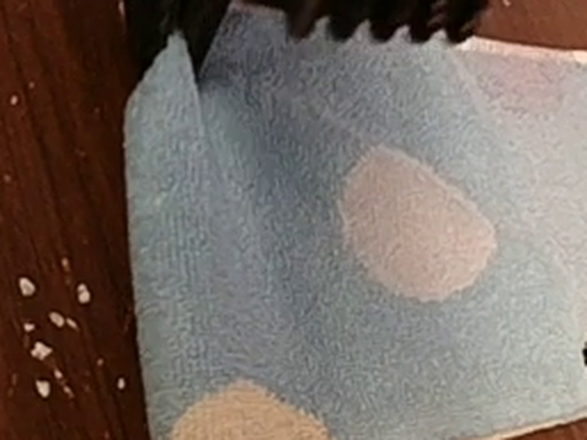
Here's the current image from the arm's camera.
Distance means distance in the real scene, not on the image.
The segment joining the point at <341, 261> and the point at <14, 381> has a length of 3.5 inches.
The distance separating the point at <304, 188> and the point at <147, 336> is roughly 2.5 inches.
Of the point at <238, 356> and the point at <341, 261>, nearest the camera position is the point at <238, 356>.
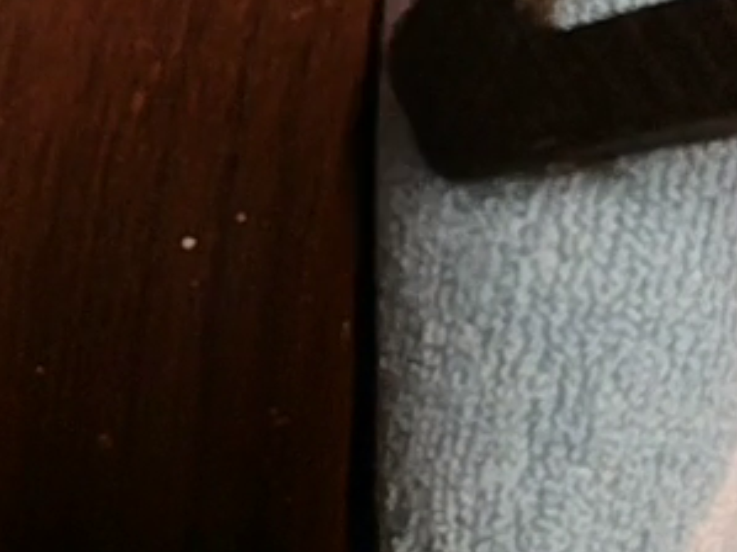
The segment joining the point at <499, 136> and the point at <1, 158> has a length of 1.7 inches.
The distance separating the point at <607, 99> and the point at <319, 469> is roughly 2.1 inches.
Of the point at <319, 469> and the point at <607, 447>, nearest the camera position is the point at <607, 447>.
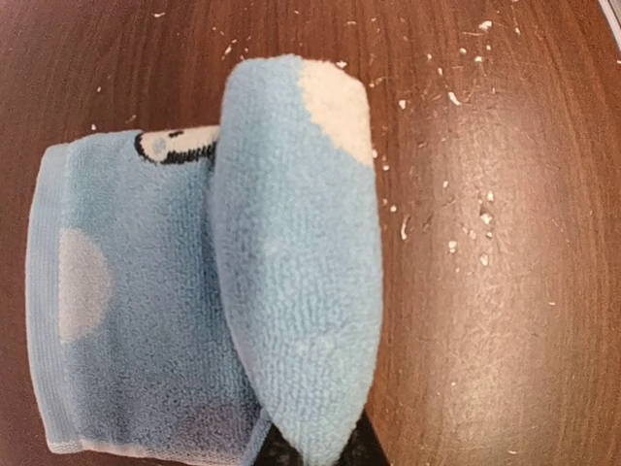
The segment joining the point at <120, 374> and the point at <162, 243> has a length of 2.0 inches.
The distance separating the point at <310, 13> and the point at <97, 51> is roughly 4.6 inches.
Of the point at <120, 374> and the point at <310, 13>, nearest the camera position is the point at <120, 374>.
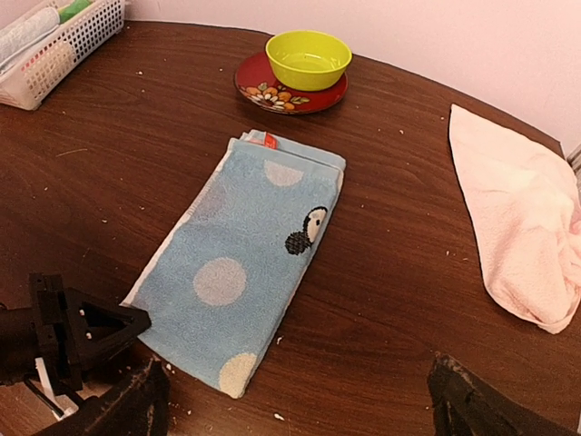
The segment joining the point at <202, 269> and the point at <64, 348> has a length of 5.5 inches.
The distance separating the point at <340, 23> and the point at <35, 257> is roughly 21.6 inches.
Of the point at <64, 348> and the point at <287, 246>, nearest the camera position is the point at <64, 348>.
